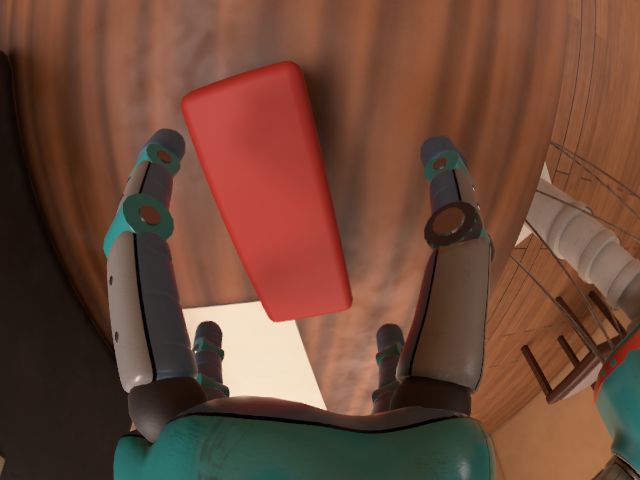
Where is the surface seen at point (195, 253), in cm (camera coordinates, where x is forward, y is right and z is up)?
(23.1, -10.9, -1.2)

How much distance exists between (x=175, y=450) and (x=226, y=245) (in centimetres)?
21.4

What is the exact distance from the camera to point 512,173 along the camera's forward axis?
0.203 meters

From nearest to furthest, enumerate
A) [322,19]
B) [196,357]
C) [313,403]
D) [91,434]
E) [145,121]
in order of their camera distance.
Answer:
[196,357]
[322,19]
[145,121]
[91,434]
[313,403]

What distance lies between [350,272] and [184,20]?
24.1 cm

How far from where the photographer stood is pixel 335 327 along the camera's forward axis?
11.44 inches

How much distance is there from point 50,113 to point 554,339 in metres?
3.068

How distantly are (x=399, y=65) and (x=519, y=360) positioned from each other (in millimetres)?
2733

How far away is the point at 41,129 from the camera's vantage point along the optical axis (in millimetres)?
152

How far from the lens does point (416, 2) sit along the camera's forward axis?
13.3cm

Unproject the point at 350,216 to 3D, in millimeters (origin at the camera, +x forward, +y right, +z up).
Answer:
(220, 24, 18)

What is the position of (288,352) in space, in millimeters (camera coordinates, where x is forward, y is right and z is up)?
(307, -36, -130)

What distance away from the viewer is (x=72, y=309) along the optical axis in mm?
225

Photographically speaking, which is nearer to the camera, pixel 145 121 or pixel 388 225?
pixel 145 121

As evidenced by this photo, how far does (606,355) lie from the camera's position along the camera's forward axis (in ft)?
3.415

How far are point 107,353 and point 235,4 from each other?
0.410 m

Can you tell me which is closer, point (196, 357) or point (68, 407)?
point (196, 357)

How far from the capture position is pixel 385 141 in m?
0.188

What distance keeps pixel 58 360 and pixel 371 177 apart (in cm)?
35.9

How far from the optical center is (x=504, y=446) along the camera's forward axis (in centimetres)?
299.2

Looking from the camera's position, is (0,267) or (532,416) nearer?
(0,267)

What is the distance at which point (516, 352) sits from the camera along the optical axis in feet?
5.980

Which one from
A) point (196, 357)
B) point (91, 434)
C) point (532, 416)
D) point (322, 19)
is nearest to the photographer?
point (196, 357)
